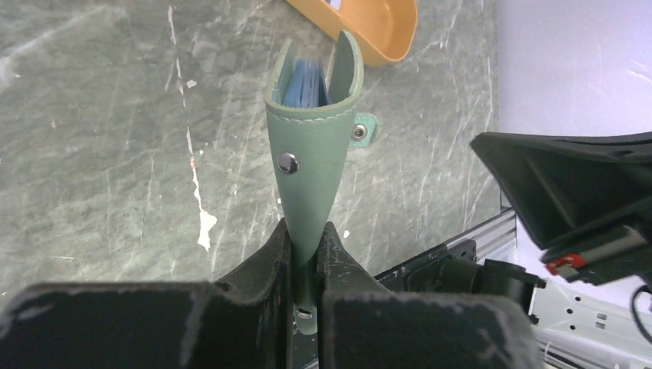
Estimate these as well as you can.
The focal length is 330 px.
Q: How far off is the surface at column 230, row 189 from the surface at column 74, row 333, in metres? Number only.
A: 0.30
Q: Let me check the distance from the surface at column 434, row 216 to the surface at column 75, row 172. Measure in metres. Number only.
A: 0.47
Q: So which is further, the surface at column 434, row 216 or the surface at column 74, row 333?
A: surface at column 434, row 216
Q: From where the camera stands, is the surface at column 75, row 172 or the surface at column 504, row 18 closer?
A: surface at column 75, row 172
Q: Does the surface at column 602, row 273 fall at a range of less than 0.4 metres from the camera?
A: Yes.
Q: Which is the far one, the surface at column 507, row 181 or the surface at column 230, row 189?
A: surface at column 230, row 189
